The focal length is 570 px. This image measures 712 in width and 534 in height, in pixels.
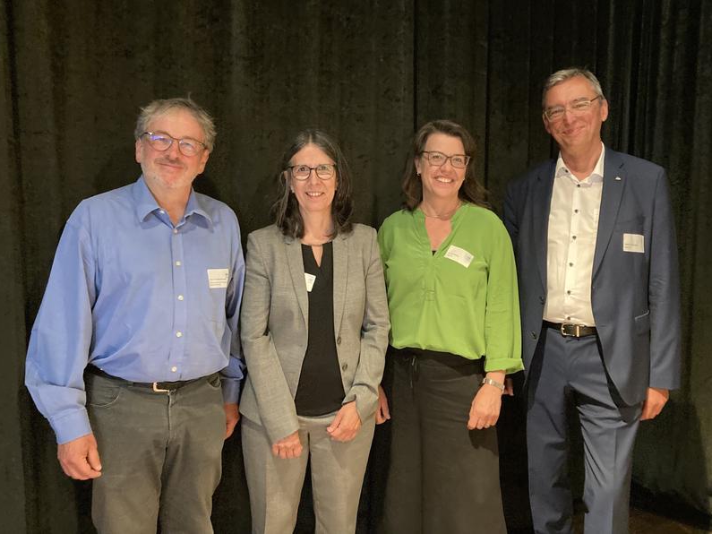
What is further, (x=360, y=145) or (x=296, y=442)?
(x=360, y=145)

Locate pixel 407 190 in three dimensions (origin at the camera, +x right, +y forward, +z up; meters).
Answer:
(0.20, 2.25, 0.30)

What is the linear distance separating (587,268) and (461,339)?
0.60m

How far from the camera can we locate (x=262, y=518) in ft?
6.26

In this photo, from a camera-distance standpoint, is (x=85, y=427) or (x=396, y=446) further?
(x=396, y=446)

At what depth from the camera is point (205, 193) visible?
2259 mm

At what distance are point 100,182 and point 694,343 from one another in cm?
295

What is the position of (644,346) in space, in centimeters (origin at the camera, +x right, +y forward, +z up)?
(111, 217, -30)

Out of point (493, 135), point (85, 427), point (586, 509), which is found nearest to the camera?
point (85, 427)

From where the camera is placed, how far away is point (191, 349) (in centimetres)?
176

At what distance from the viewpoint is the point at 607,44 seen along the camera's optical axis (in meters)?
3.10

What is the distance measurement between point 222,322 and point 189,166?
514 mm

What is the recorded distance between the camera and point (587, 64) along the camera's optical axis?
10.1ft

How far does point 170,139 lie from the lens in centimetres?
175

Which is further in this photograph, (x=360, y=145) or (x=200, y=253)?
(x=360, y=145)

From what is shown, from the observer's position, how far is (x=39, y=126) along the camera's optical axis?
1899 millimetres

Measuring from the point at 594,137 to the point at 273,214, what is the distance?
1.28 meters

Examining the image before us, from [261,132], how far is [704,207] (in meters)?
2.27

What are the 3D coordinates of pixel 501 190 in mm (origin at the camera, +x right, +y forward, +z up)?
(761, 2954, 399)

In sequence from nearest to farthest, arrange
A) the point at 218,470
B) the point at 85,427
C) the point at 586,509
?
the point at 85,427 < the point at 218,470 < the point at 586,509

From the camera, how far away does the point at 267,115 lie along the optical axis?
2.34m

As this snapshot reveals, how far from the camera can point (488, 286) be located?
2.09 meters

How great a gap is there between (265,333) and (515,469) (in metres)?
1.73
